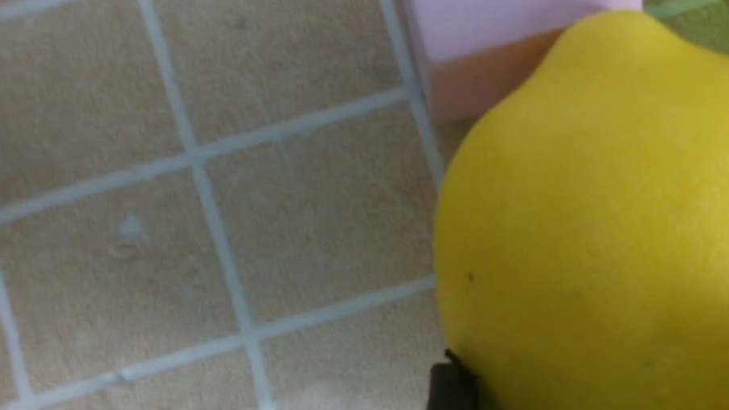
Identify the one closer to the camera: the surface at (304, 198) or the surface at (503, 199). Answer in a sentence.
I'd say the surface at (503, 199).
what depth is the oval yellow lemon located at (662, 259) at
[centimeters] Tell me briefly.
Somewhere near 8.6 cm.
How far is the surface at (220, 55) from me, looking through this camera? [centimeters] Answer in a sentence.
It's roughly 16.0 cm from the lens.
Do you think the surface at (684, 289) or the surface at (92, 101) is closer to the camera? Tell me briefly.
The surface at (684, 289), by the look of it.
